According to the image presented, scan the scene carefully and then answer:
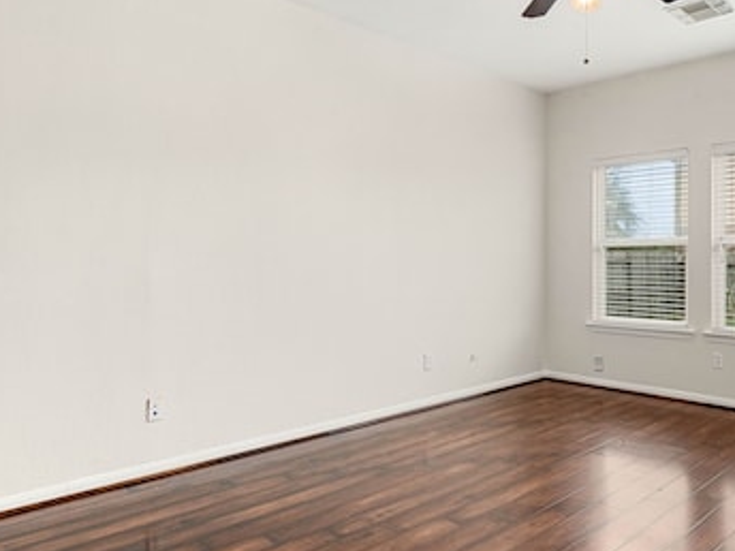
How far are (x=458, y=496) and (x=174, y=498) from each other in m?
1.40

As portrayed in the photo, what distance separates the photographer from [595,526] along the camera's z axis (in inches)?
101

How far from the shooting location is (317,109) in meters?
4.20

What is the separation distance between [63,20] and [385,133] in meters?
2.05

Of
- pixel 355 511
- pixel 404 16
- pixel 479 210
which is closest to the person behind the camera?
pixel 355 511

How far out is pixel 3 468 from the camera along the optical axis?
3.20 metres

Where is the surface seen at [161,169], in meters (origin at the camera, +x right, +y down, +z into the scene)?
(-1.08, -0.58, 3.61)

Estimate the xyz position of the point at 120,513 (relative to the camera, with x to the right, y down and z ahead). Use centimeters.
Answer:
(-109, 110, 311)

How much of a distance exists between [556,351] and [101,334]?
13.0ft

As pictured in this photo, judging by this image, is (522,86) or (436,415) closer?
(436,415)

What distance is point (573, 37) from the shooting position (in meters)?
4.24

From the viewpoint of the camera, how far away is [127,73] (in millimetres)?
3496

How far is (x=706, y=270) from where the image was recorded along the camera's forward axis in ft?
14.9

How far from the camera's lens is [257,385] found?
3.98 metres

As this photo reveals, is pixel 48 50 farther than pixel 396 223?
No

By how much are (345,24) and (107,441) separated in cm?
296

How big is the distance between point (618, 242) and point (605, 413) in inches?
65.3

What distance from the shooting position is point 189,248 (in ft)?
12.2

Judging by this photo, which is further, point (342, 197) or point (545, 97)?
point (545, 97)

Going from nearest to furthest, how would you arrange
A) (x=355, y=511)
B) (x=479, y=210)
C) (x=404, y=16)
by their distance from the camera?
(x=355, y=511)
(x=404, y=16)
(x=479, y=210)

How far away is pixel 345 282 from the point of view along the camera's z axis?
4365mm

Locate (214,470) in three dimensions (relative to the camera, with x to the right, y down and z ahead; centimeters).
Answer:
(-81, 109, 365)

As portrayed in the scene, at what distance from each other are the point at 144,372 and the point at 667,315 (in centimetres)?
397
